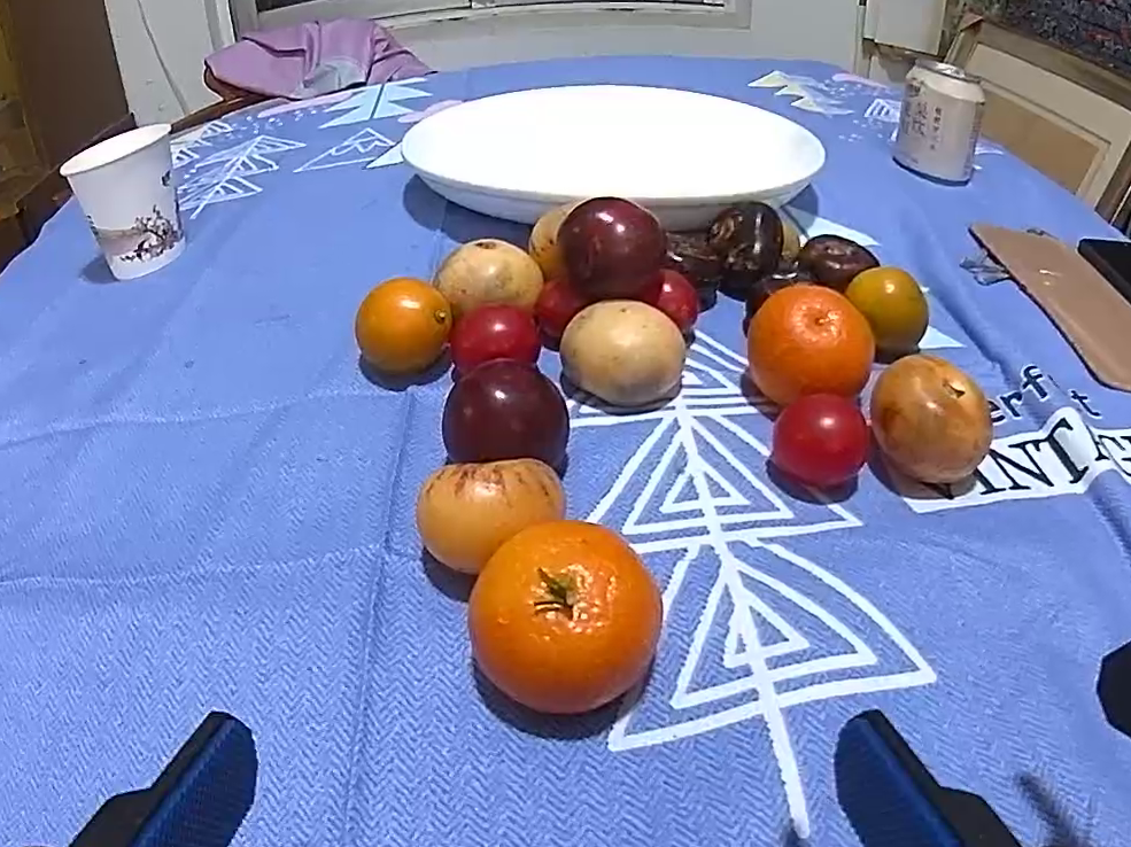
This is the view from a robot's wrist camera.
quick one: does the paper cup move right or left to get to the orange near [564, 614]? -> right
Is the orange near [564, 614] wider than 1.8 cm in width? -> yep
Looking at this image, is the paper cup placed to the right or the left of the white oval ceramic dish near [679, 153]? -> left
Does the orange near [564, 614] lie farther from the camera than the paper cup, or closer to it? -> closer
Is the white oval ceramic dish near [679, 153] supposed to come closer to the camera or go farther from the camera to get to the orange near [564, 614]? -> closer
The white oval ceramic dish near [679, 153] doesn't move. Which direction in the frame, up or down, does the orange near [564, 614] have to travel to reach it? -> up
